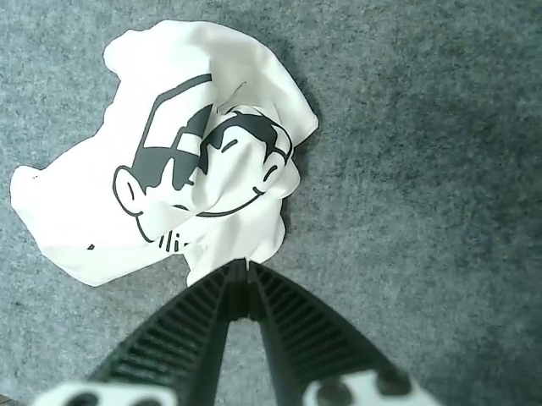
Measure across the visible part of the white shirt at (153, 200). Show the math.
Actual size ≈ 20.3 cm
Opposite edges: (90, 285), (266, 48)
Size in the image = sqrt((266 - 90)^2 + (285 - 48)^2) = 295 px
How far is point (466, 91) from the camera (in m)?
0.236
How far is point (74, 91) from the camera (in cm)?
27.8
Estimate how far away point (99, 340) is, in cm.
29.1
